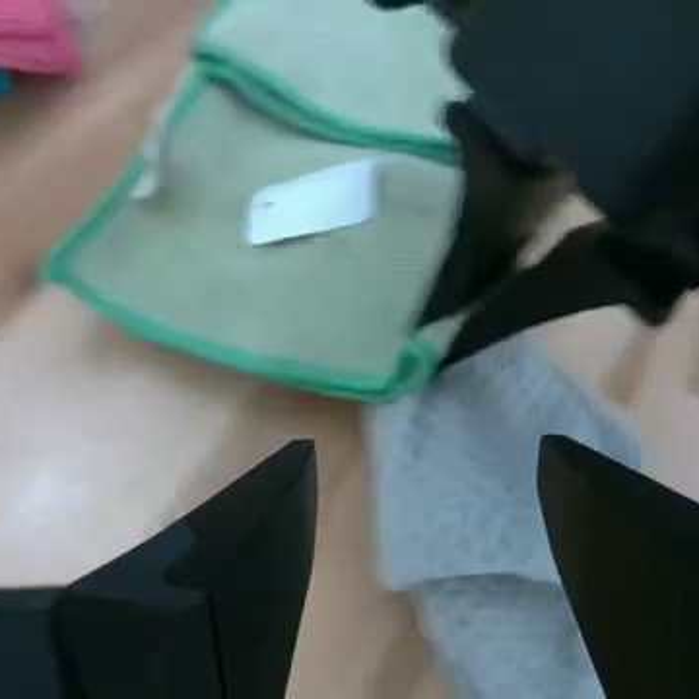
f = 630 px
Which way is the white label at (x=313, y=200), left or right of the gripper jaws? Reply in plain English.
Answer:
Horizontally, the white label at (x=313, y=200) is offset from the gripper to the left.
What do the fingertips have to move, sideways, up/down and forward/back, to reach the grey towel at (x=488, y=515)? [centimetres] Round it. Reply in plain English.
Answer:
In gripper coordinates, the offset from the fingertips to the grey towel at (x=488, y=515) is 3 centimeters to the right, 6 centimeters down and 7 centimeters forward.
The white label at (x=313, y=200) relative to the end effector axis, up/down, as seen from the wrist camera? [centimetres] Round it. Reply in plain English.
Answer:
In the gripper frame, the vertical correction needed to align with the white label at (x=313, y=200) is 3 centimeters up.
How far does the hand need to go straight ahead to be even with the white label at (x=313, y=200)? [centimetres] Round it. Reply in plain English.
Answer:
Ignoring sideways offset, the white label at (x=313, y=200) is ahead of the fingertips along the gripper's axis by 17 centimeters.
